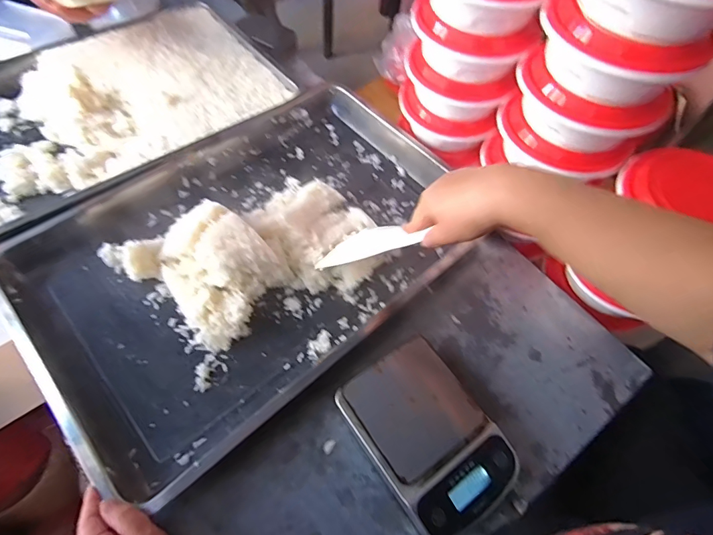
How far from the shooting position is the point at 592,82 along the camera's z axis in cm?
44.1

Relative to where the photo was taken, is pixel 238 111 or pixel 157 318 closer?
pixel 157 318

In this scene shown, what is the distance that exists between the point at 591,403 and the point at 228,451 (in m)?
0.43

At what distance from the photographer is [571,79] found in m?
0.46

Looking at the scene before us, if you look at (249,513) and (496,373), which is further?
(496,373)

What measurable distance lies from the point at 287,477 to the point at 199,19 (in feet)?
2.78

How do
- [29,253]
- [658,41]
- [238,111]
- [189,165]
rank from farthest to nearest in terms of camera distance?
[238,111], [189,165], [29,253], [658,41]

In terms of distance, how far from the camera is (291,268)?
0.59 meters

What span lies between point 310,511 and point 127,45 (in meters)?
0.83

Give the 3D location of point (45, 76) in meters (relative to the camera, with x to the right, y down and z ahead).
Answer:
(-0.543, -0.334, 0.740)

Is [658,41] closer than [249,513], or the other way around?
[658,41]

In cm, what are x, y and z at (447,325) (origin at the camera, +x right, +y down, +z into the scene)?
(12.2, 7.8, 58.0)

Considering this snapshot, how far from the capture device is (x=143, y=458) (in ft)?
1.54

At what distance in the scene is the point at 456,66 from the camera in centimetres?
56.5

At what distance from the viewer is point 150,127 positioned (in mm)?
698

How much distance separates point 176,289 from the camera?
54.3 cm

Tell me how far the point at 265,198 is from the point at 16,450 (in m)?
0.64

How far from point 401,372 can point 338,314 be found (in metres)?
0.12

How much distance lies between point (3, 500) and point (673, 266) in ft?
3.29

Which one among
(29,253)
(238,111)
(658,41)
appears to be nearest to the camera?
(658,41)

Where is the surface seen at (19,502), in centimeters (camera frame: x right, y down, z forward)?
(-58.7, 40.9, 74.6)

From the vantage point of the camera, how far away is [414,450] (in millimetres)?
465

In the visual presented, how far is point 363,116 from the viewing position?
733 mm
